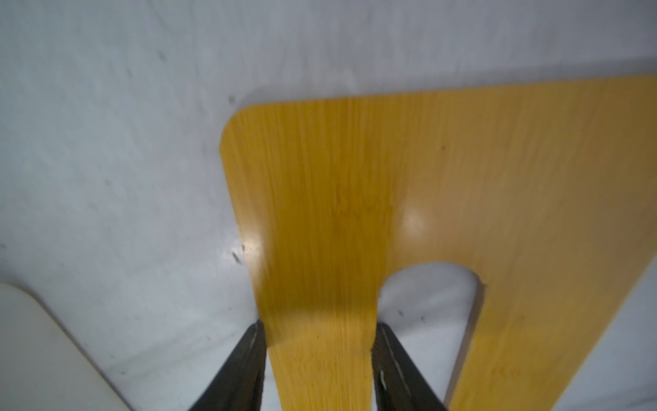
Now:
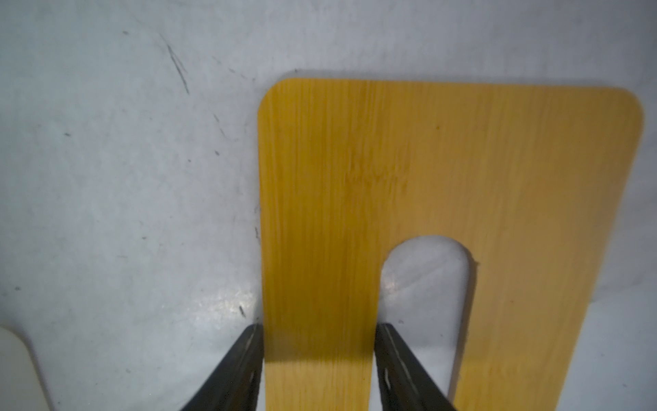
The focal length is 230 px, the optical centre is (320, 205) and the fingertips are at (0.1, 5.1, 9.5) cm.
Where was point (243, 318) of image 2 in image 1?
[238, 265]
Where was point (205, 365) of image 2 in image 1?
[209, 311]
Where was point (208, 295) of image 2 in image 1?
[196, 243]
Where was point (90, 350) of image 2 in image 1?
[96, 300]
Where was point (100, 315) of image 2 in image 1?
[93, 269]
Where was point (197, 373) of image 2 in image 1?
[204, 319]
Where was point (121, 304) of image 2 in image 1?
[110, 257]
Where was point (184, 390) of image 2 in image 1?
[195, 333]
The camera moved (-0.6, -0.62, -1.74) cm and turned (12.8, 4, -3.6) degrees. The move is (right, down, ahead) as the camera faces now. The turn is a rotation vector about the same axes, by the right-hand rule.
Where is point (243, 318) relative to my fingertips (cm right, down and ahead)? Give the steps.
Match in image 1: (238, 265)
Lens distortion: small
Without the rotation = (238, 265) rotated by (-12.8, -4, 3.6) degrees = (205, 320)
Parallax in x = 205 - 243 = -38 px
Pixels from centre = 205 - 320 = -115 px
Depth = (focal length * move right - pixels from centre * move ahead) / parallax = (230 * (-0.6) - (-115) * (-1.74)) / (-38) = (-138 - 200.1) / (-38) = -338.1 / (-38) = 8.9 cm
Right of the camera: about -3.0 cm
Down from the camera: about 4.1 cm
Offset = (right, down, depth) - fingertips = (-3.0, 4.1, 8.9) - (0.1, 5.1, 9.5) = (-3.1, -1.0, -0.6) cm
Between the fingers? maybe
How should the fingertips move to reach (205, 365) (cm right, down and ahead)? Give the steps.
Match in image 1: (209, 311)
Lens distortion: small
Without the rotation = (209, 311) rotated by (-12.8, -4, 3.6) degrees = (161, 379)
Parallax in x = 161 - 205 = -44 px
Pixels from centre = 161 - 320 = -159 px
Depth = (focal length * move right - pixels from centre * move ahead) / parallax = (230 * (-0.6) - (-159) * (-1.74)) / (-44) = (-138 - 276.66) / (-44) = -414.66 / (-44) = 9.4 cm
Right of the camera: about -4.7 cm
Down from the camera: about 6.1 cm
Offset = (right, down, depth) - fingertips = (-4.7, 6.1, 9.4) - (0.1, 5.1, 9.5) = (-4.8, 1.0, -0.1) cm
Between the fingers? maybe
